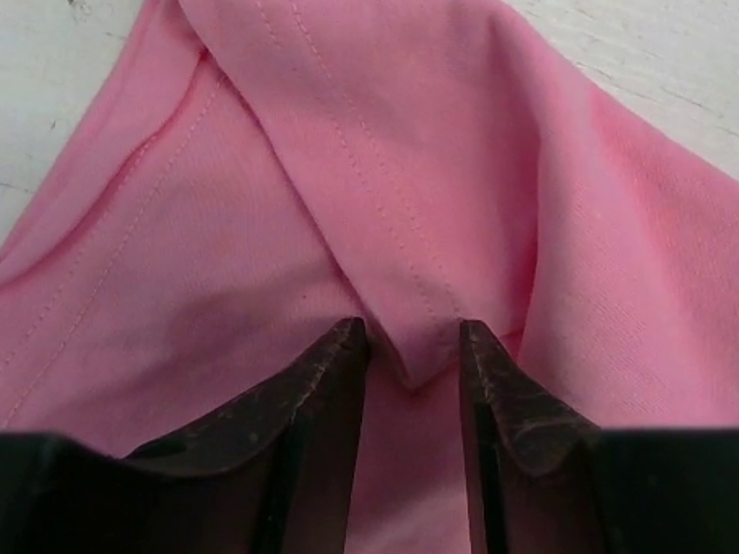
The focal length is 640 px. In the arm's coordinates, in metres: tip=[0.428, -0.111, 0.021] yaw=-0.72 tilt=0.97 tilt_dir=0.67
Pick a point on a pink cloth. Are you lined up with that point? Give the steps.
Pink cloth: at (306, 150)
Where the gripper would land if lowered vertically: (409, 334)
Offset right in the image: about -0.025 m
Offset up in the image: about 0.042 m
Image right, in the arm's axes = (cos(yaw), sin(yaw)) = (cos(-0.72), sin(-0.72)) = (0.752, -0.659)
Image up, in the arm's axes = (-sin(yaw), cos(yaw)) = (0.659, 0.752)
Move = offset right * image right + offset up * image up = -0.025 * (0.752, -0.659) + 0.042 * (0.659, 0.752) = (0.009, 0.048) m
New position = tip + move = (0.428, -0.111) + (0.009, 0.048) = (0.437, -0.063) m
Length of the move = sqrt(0.009^2 + 0.048^2) = 0.049 m
Lined up (within 0.02 m)? 0.049 >= 0.02, so no
